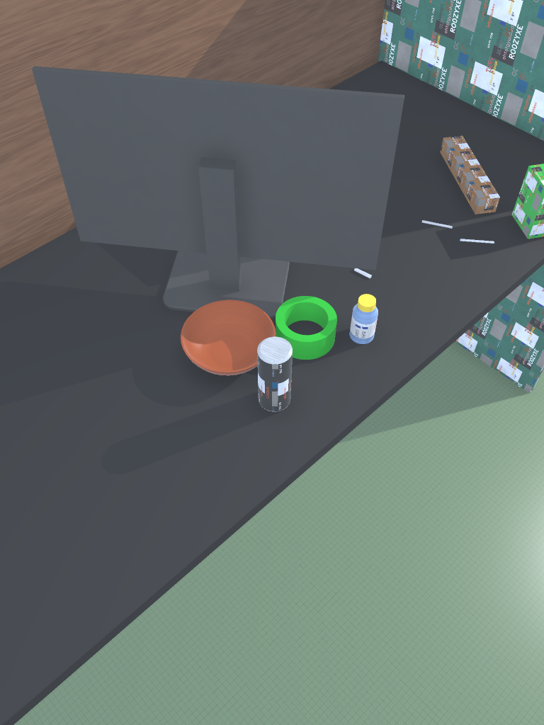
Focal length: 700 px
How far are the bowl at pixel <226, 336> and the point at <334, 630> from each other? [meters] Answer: ~0.85 m
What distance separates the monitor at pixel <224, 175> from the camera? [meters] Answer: ~1.09 m
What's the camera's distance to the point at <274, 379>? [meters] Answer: ~1.06 m
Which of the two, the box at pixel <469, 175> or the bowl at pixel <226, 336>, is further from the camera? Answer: the box
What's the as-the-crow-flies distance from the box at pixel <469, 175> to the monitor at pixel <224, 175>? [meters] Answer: ~0.62 m
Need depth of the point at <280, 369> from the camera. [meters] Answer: ~1.05 m
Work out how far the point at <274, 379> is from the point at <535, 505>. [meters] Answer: ~1.13 m
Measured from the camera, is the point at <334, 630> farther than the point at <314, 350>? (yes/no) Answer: yes
